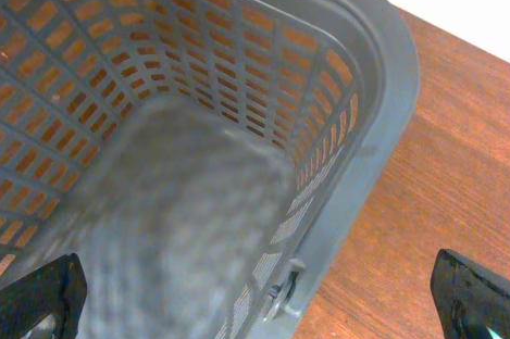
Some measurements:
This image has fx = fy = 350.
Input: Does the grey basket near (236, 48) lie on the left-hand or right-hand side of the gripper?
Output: left
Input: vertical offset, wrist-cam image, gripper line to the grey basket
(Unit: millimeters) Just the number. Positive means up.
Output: 17
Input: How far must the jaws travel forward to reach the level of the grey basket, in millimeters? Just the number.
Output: 227
